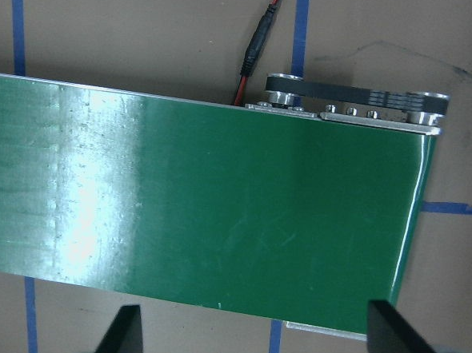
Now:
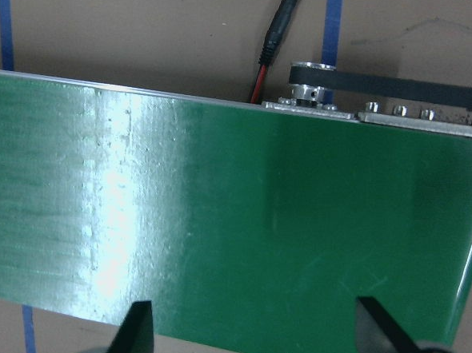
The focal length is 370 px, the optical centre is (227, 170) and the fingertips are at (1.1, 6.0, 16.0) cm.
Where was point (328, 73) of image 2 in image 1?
[296, 82]
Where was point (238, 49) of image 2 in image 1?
[222, 63]
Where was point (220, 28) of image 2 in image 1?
[207, 45]
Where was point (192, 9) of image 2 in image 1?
[184, 29]
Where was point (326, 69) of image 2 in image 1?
[295, 79]
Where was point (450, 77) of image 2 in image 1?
[392, 86]
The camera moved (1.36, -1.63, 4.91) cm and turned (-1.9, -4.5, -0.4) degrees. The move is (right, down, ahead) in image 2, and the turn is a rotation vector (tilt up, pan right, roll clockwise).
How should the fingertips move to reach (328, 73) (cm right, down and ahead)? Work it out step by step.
Same point in image 1: (296, 82)
Lens distortion: small
Without the rotation = (296, 82) rotated by (1.9, 4.5, 0.4) degrees = (328, 68)
Parallax in y = 68 - 73 = -5 px, too small to triangulate
Estimated depth ≈ 20.9 cm
Right of the camera = (x - centre x) · depth / focal length = (328 - 227) · 20.9 / 370 = 5.7 cm
Down from the camera = (y - centre y) · depth / focal length = (73 - 170) · 20.9 / 370 = -5.5 cm
From the fingertips = (right, down, depth) - fingertips = (5.7, -5.5, 20.9) - (1.1, 6.0, 16.0) = (4.6, -11.5, 4.9) cm
Between the fingers? no
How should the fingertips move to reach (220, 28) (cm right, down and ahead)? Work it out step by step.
Same point in image 1: (207, 45)
Lens distortion: small
Without the rotation = (207, 45) rotated by (1.9, 4.5, 0.4) degrees = (237, 31)
Parallax in x = 237 - 220 = 17 px
Pixels from centre = 237 - 227 = 10 px
Depth = (focal length · move right - pixels from centre · move ahead) / parallax = (370 · 1.36 - 10 · 4.91) / 17 = (503.2 - 49.1) / 17 = 454.1 / 17 = 26.7 cm
Right of the camera = (x - centre x) · depth / focal length = (220 - 227) · 26.7 / 370 = -0.5 cm
Down from the camera = (y - centre y) · depth / focal length = (28 - 170) · 26.7 / 370 = -10.2 cm
From the fingertips = (right, down, depth) - fingertips = (-0.5, -10.2, 26.7) - (1.1, 6.0, 16.0) = (-1.6, -16.2, 10.7) cm
Between the fingers? no
